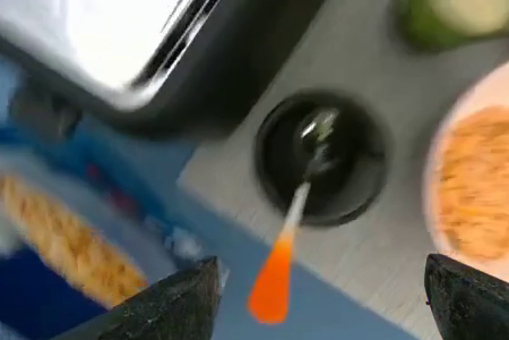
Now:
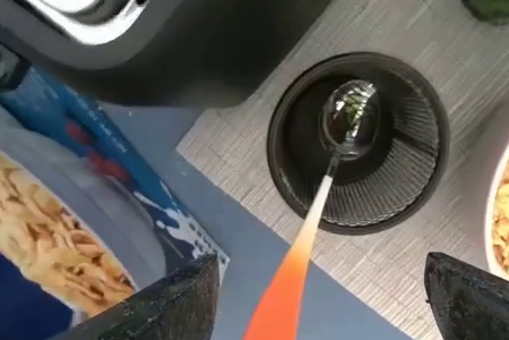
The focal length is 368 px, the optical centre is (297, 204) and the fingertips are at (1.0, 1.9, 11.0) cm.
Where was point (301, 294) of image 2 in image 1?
[289, 278]
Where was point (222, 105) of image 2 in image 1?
[215, 140]
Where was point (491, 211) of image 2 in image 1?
[438, 203]
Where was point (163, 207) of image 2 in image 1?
[171, 228]
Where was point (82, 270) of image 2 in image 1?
[112, 277]
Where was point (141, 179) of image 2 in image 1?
[151, 206]
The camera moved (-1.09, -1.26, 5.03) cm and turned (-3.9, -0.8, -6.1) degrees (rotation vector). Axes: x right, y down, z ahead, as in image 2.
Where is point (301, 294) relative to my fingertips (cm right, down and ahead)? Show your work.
In image 1: (289, 278)
Lens distortion: small
Corrected for the turn = (289, 278) rotated by (3.9, 0.8, 6.1) degrees = (288, 251)
Disparity in y = 251 - 294 = -43 px
Pixels from centre = 251 - 204 = 47 px
Depth = (focal length * move down - pixels from centre * move ahead) / disparity = (368 * (-1.26) - 47 * 5.03) / (-43) = (-463.68 - 236.41) / (-43) = -700.09 / (-43) = 16.3 cm
Right of the camera = (x - centre x) * depth / focal length = (301 - 297) * 16.3 / 368 = 0.2 cm
Down from the camera = (y - centre y) * depth / focal length = (294 - 204) * 16.3 / 368 = 4.0 cm
From the fingertips = (right, down, depth) - fingertips = (0.2, 4.0, 16.3) - (1.0, 1.9, 11.0) = (-0.8, 2.1, 5.3) cm
Between the fingers? no
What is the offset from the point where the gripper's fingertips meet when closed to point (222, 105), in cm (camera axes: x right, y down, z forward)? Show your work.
In image 1: (215, 140)
Lens distortion: small
Corrected for the turn = (215, 140) rotated by (3.9, 0.8, 6.1) degrees = (228, 106)
Disparity in x = 228 - 222 = 6 px, too small to triangulate
Depth by eye ≈ 22.9 cm
Right of the camera = (x - centre x) * depth / focal length = (222 - 297) * 22.9 / 368 = -4.7 cm
Down from the camera = (y - centre y) * depth / focal length = (105 - 204) * 22.9 / 368 = -6.2 cm
From the fingertips = (right, down, depth) - fingertips = (-4.7, -6.2, 22.9) - (1.0, 1.9, 11.0) = (-5.7, -8.1, 11.9) cm
Between the fingers? no
